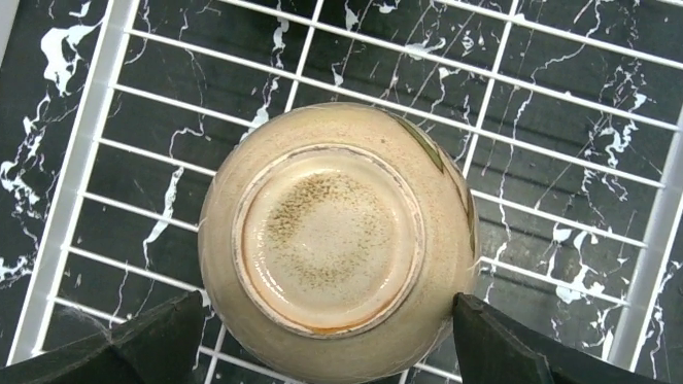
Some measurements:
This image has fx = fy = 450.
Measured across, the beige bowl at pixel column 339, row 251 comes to 93 mm.
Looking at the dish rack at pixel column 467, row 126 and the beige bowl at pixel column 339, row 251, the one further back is the dish rack.
